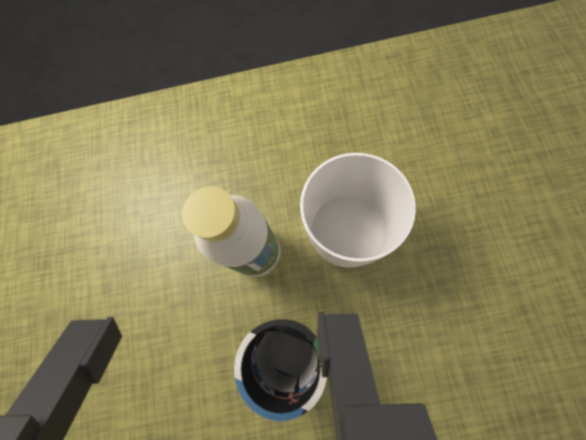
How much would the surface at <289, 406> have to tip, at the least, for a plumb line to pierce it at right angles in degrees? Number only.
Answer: 88
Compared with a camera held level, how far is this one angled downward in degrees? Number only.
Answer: 74
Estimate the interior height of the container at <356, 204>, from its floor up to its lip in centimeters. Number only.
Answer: 7.7
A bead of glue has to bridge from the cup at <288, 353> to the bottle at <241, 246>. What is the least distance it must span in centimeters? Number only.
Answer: 4.2
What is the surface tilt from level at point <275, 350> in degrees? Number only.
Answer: 0
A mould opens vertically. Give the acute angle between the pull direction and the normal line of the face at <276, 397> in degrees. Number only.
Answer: 85
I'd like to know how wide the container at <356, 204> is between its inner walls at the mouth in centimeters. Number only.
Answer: 7.9
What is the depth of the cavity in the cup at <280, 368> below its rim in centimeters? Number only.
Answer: 7.2
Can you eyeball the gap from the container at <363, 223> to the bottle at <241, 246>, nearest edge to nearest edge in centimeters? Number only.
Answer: 2.6
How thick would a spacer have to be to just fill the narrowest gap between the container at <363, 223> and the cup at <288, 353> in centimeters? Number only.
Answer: 5.2
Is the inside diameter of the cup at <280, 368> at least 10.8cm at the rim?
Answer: No.
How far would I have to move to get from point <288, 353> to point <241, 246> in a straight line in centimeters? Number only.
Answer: 13.1
